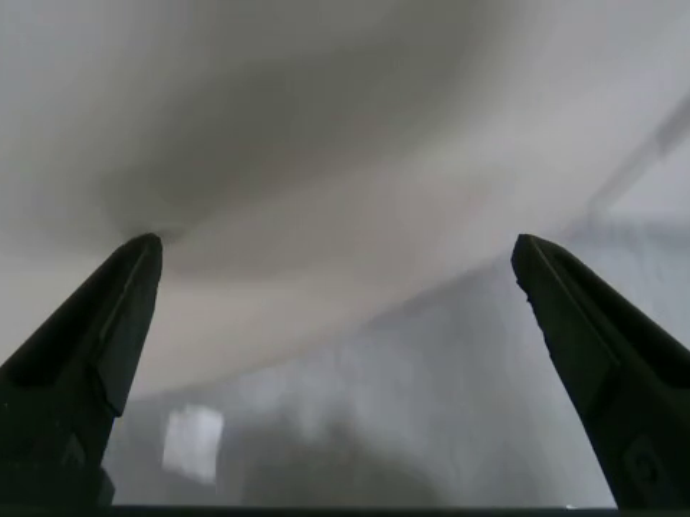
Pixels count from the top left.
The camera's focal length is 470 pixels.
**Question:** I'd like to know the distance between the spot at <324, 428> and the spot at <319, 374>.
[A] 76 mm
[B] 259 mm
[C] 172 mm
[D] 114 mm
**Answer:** A

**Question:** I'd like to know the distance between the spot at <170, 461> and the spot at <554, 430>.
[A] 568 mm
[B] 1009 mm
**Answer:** A

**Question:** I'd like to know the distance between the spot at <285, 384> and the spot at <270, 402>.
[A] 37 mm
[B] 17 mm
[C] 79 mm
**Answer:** A

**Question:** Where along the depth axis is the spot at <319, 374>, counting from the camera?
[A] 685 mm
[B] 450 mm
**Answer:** A

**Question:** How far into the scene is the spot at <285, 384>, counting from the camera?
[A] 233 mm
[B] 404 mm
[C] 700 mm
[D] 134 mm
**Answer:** C

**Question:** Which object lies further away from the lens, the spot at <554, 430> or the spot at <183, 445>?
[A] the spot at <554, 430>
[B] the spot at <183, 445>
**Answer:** B

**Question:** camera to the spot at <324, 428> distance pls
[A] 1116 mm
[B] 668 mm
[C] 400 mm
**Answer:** B

